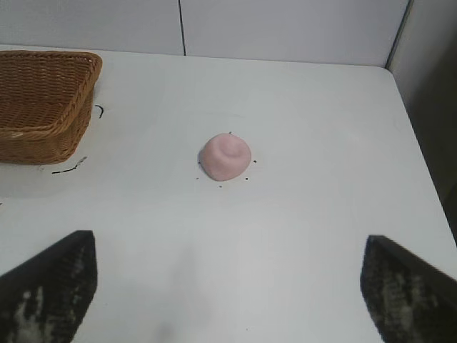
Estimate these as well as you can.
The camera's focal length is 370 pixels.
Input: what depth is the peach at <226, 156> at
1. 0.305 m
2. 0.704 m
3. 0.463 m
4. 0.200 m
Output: 3
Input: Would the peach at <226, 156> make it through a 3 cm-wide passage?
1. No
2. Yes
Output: 1
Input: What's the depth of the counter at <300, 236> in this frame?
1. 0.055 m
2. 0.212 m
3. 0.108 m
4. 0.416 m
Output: 4
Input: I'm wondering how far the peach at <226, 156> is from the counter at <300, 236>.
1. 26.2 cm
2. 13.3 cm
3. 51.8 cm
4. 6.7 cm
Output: 2
